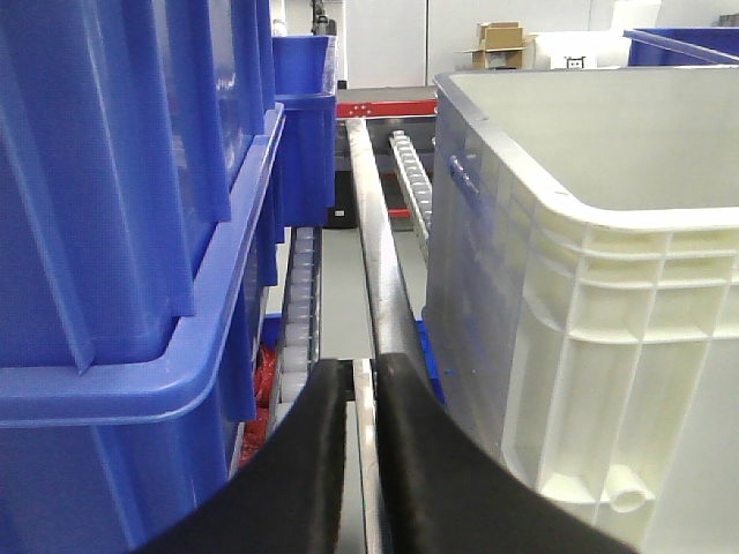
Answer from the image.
The roller track at pixel (303, 313) is located 425 mm from the end effector's fingertips.
The depth at the white bin at pixel (601, 300) is 213 mm.
The lateral shift required before the jaws line up with the white bin at pixel (601, 300) is 92 mm to the right.
